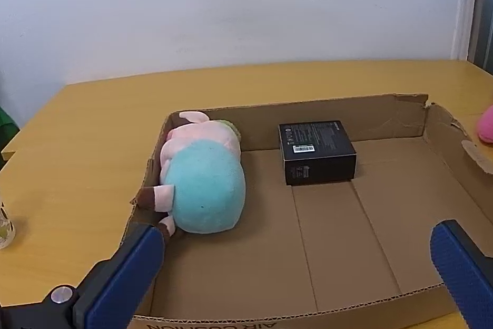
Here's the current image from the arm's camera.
Is the small black carton @ x=318, y=152 narrower than a width of 60mm? Yes or no?
=> no
relative to the shallow brown cardboard box @ x=480, y=185, is the teal-and-pink plush pig left or right in the picture?
=> left
In the photo, is the small black carton @ x=318, y=152 further right or further left than the shallow brown cardboard box @ x=480, y=185?
=> left
